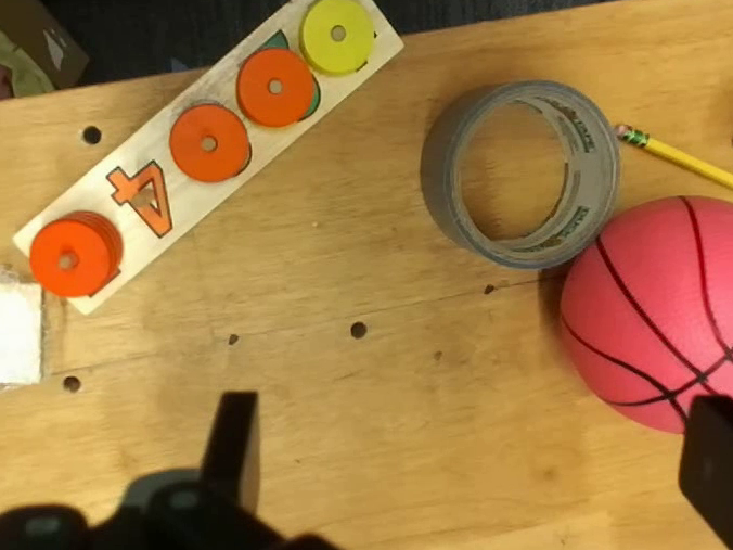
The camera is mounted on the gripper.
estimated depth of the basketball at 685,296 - 364 mm
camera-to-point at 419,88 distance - 430 mm
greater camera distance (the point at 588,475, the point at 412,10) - the point at 412,10
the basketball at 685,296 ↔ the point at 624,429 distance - 154 mm
